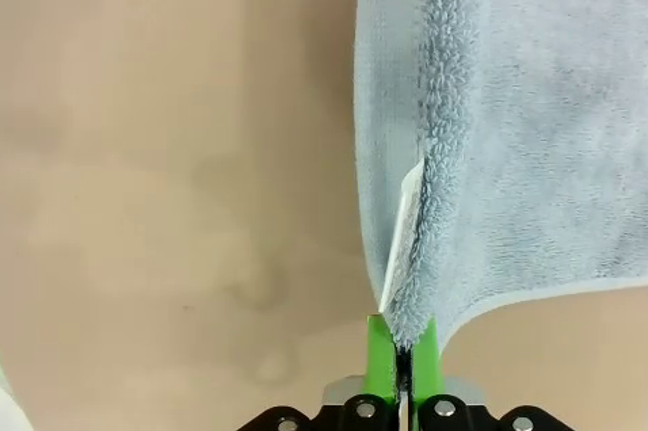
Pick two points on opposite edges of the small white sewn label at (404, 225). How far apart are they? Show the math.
Real size ≈ 3.7 cm
Endpoints: (391, 300), (416, 166)
Apparent size = √((416 − 391)² + (300 − 166)²) = 136 px
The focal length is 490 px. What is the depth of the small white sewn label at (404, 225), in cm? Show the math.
Depth = focal length × real size ÷ apparent size = 490 × 3.7 ÷ 136 = 13.3 cm
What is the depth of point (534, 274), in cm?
19.0
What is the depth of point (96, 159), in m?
0.165
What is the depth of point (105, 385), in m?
0.209
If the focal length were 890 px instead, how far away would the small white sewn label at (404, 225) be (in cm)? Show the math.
Depth = focal length × real size ÷ apparent size = 890 × 3.7 ÷ 136 = 24.2 cm
